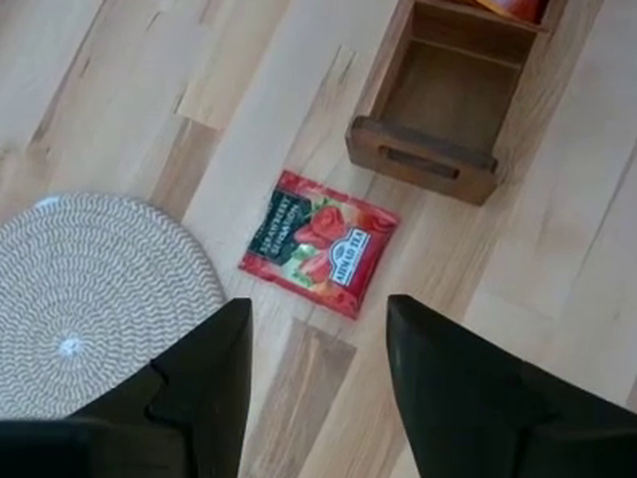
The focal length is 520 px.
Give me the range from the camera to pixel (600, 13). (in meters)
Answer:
About 0.308 meters from the camera.
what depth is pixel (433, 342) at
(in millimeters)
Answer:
I'd say 84 millimeters.
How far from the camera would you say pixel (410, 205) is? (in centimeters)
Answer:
Roughly 30.5 centimeters from the viewpoint.
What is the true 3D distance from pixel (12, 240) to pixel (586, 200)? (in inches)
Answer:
13.7 inches or so.
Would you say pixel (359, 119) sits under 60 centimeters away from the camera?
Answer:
Yep
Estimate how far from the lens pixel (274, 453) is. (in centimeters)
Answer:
It's about 29.4 centimeters away.
